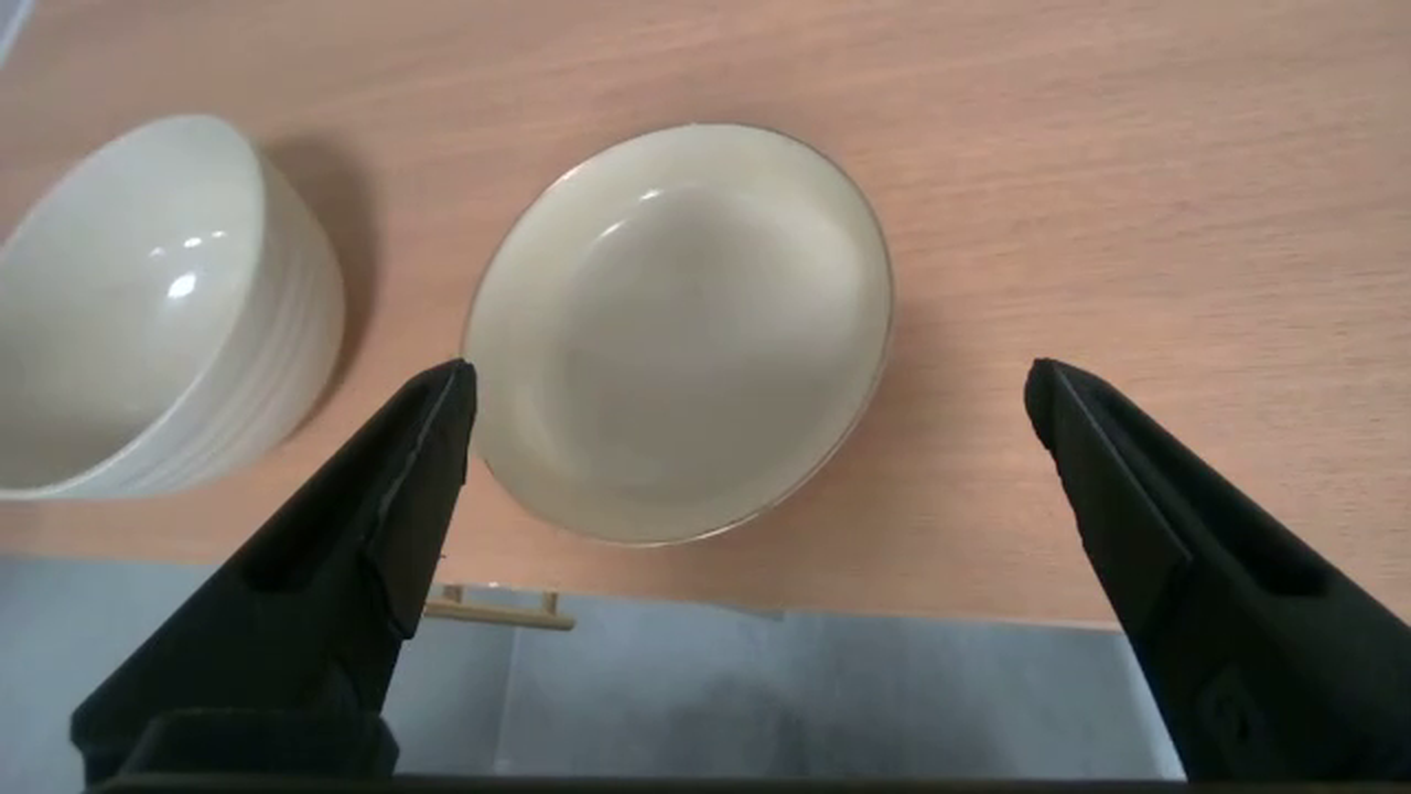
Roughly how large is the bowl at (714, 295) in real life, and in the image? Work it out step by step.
Actual size ≈ 15.5 cm
Endpoints: (514, 496), (840, 170)
Size in pixels = √((840 − 514)² + (496 − 170)²) = 461 px
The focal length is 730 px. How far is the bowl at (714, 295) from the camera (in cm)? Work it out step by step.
Distance from the camera = focal length × actual size / size in pixels = 730 × 15.5 / 461 = 24.5 cm
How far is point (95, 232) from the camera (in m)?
0.30
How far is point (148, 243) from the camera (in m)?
0.31
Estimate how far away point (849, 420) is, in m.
0.22
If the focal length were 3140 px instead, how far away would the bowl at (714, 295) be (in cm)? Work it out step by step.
Distance from the camera = focal length × actual size / size in pixels = 3140 × 15.5 / 461 = 105.6 cm
